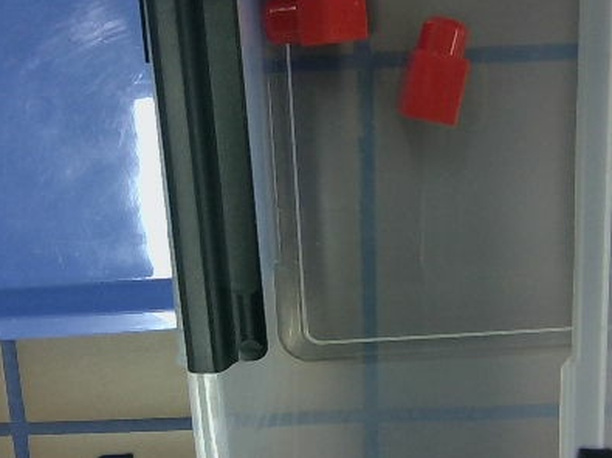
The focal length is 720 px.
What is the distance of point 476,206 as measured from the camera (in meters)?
0.453

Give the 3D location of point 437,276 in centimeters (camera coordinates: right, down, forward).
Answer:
(8.4, 3.0, 46.3)

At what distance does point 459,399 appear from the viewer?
0.484m

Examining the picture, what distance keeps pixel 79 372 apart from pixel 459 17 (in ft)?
1.088

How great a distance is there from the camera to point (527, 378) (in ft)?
1.578

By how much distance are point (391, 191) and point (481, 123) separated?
0.225ft

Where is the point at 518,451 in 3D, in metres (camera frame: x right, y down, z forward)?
(0.144, 0.151, 0.493)

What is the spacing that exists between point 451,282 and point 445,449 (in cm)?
11.9

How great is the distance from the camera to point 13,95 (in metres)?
0.434

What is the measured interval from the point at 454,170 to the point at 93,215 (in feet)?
0.748

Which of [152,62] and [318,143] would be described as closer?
[152,62]

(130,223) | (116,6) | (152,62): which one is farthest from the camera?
(130,223)

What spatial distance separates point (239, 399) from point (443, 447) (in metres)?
0.236

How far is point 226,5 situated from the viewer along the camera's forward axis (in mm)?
262

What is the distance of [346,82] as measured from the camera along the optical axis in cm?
43.4

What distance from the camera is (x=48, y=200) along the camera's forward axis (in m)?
0.449

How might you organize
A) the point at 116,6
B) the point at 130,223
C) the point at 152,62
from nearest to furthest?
the point at 152,62, the point at 116,6, the point at 130,223

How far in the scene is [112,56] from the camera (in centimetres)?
42.8

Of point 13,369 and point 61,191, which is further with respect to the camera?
point 13,369

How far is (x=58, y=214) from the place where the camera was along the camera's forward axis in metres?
0.451

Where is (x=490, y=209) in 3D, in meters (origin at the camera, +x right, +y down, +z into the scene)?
(0.116, -0.012, 0.453)

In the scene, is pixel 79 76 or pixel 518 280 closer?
pixel 79 76

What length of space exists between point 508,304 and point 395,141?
13.0 cm
